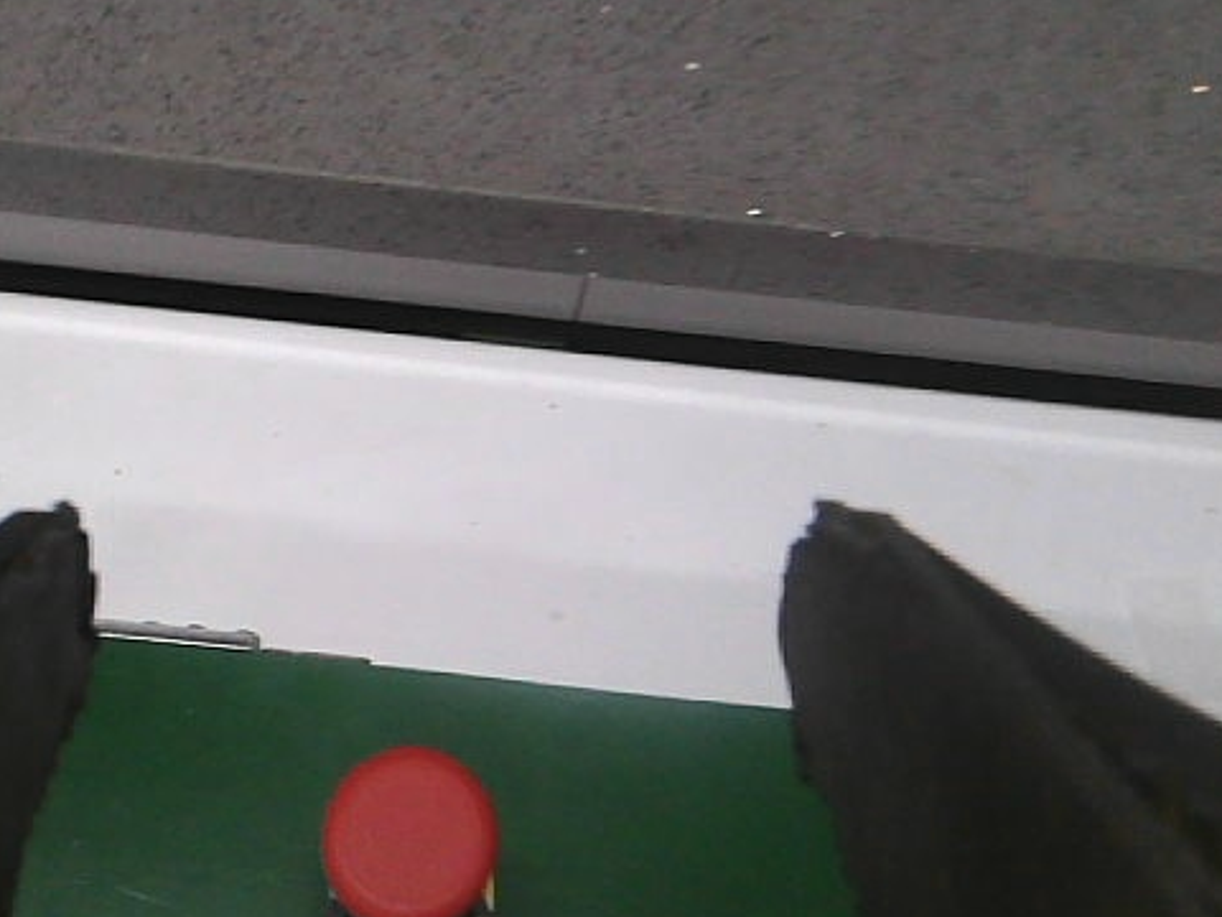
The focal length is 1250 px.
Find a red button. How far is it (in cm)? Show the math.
Position in the image: (408, 836)
Edges: (324, 841), (497, 841)
Size in pixels = 497 - 324 = 173 px
Actual size: about 3.8 cm
Depth = focal length * actual size / size in pixels = 1250 * 3.8 / 173 = 27.5 cm
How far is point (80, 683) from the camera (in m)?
0.11
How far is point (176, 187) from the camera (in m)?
0.46
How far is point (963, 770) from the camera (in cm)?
8.6
